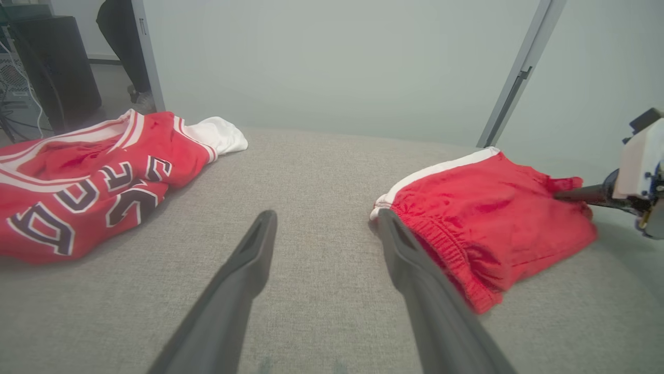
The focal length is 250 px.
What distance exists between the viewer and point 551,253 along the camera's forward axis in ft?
0.764

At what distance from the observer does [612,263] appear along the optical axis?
0.249m

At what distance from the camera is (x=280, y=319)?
0.580 ft

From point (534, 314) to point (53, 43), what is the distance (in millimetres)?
1758

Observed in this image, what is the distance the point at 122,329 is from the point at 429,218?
9.18 inches

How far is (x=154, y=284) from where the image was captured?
18.4 centimetres

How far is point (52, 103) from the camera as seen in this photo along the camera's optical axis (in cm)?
100.4

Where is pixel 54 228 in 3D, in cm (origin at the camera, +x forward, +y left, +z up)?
(16.7, 19.2, -2.2)

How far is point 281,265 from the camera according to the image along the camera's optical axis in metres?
0.208

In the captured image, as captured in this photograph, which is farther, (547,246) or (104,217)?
(547,246)

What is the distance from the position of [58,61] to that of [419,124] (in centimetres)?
155.1

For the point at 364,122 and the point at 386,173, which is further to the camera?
the point at 364,122

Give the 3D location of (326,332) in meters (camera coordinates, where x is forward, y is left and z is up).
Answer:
(0.174, 0.004, -0.093)

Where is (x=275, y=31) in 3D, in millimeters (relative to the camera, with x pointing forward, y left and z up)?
(608, 136, 401)

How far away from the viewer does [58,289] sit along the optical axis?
0.173m

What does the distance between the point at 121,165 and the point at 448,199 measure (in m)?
0.281

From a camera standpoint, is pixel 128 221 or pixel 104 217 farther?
pixel 128 221

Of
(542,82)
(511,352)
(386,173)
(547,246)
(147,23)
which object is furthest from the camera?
(542,82)

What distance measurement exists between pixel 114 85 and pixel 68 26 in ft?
2.336

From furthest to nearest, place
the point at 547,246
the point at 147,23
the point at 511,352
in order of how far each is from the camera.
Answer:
the point at 147,23, the point at 547,246, the point at 511,352

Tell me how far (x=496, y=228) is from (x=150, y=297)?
27.3cm

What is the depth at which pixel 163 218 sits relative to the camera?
0.763 feet

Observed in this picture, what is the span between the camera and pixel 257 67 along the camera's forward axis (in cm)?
65.3
